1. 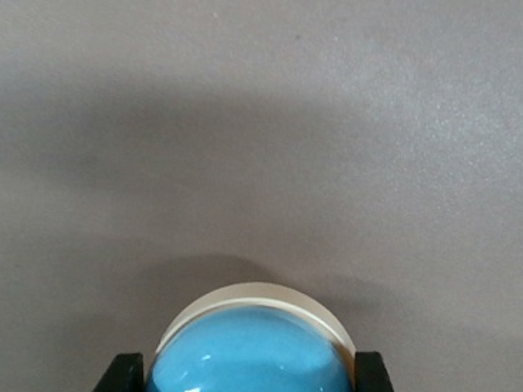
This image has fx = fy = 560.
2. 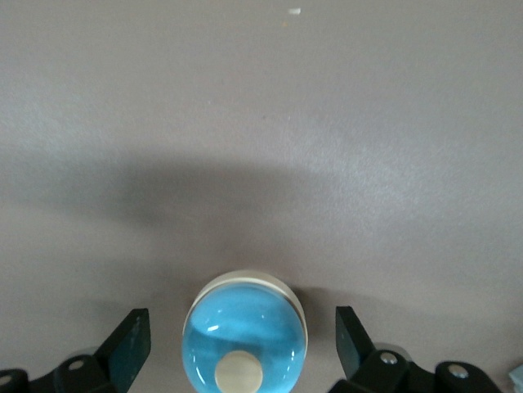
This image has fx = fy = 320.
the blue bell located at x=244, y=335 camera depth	0.137m
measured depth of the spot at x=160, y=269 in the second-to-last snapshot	0.200m
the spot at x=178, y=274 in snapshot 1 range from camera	0.200m
